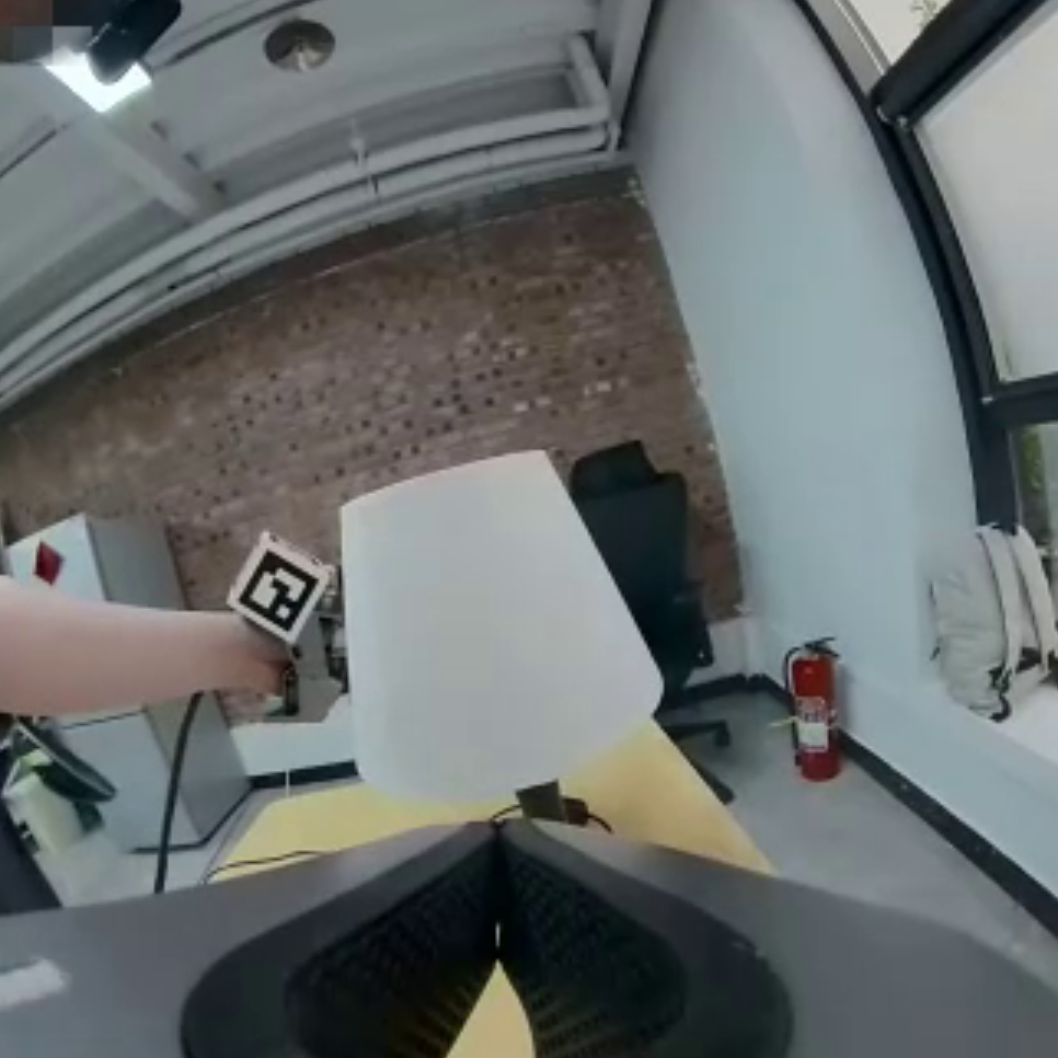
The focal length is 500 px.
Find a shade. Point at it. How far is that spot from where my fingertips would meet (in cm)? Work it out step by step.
Where the fingertips would meet: pixel (472, 810), depth ~ 10.7 cm
Shade: pixel (497, 652), depth ~ 25.2 cm
Forward = object depth - fingertip depth = 25.2 - 10.7 = 14.5 cm
Right of the fingertips ~ 0.4 cm
Down from the fingertips ~ -1.4 cm
Straight-line distance = sqrt(forward**2 + right**2 + down**2) = sqrt(14.5**2 + 0.4**2 + (-1.4)**2) = 14.6 cm
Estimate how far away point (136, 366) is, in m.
2.104
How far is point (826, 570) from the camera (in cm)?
143.0
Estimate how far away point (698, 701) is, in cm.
213.6
